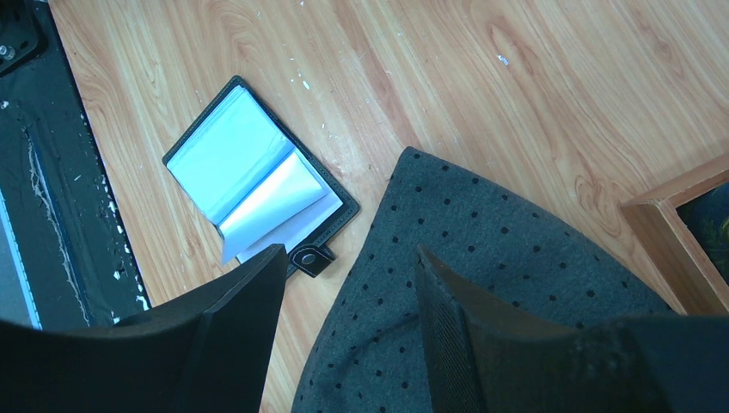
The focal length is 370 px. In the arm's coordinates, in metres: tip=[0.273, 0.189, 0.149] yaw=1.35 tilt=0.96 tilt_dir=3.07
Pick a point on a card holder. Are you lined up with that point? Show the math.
Card holder: pixel (309, 255)
Spot straight below the gripper: (388, 245)
Gap right in the image: about -0.051 m
Gap up in the image: about -0.007 m
Image right, in the arm's axes = (cos(yaw), sin(yaw)) = (cos(1.35), sin(1.35)) = (0.219, 0.976)
Image up, in the arm's axes = (-sin(yaw), cos(yaw)) = (-0.976, 0.219)
Move = gap right * image right + gap up * image up = -0.051 * (0.219, 0.976) + (-0.007) * (-0.976, 0.219) = (-0.004, -0.051) m
Target = tip + move = (0.273, 0.189) + (-0.004, -0.051) = (0.269, 0.138) m
Distance to move = sqrt((-0.004)^2 + (-0.051)^2) = 0.051 m
Lined up (within 0.02 m)? 0.051 >= 0.02, so no
